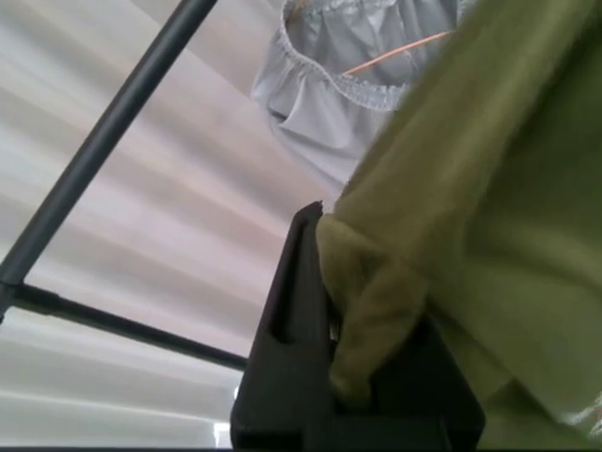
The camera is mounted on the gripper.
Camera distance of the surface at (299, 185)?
49.9 inches or so.
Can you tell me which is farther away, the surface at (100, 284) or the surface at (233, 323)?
My answer is the surface at (233, 323).
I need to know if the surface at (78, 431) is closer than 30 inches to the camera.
No.
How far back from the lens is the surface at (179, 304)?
That's 48.3 inches.
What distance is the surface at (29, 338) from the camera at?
Estimated at 40.2 inches.
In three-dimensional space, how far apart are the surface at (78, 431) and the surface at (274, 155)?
39.8 inches
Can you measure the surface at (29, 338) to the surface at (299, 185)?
33.2 inches or so.
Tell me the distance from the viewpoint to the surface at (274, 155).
Maybe 46.0 inches.
